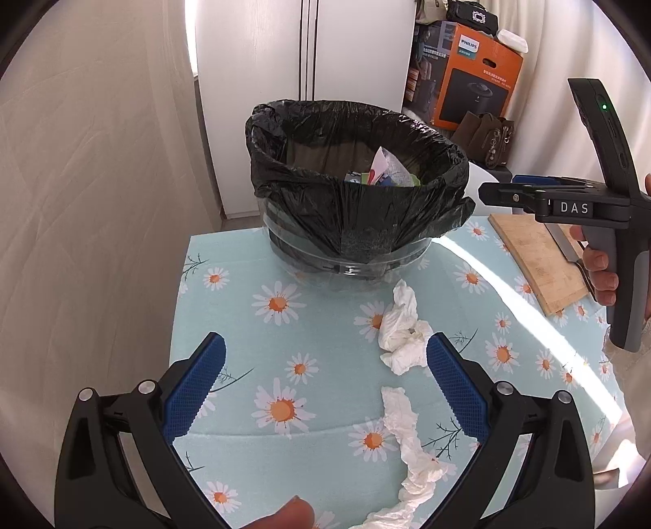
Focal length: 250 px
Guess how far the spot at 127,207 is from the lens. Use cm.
43.9

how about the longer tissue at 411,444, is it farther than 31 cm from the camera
No

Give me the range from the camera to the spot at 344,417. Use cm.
23.1

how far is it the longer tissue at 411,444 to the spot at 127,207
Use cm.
67.4

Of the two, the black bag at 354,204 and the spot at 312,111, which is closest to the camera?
black bag at 354,204

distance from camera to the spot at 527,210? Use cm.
13.4

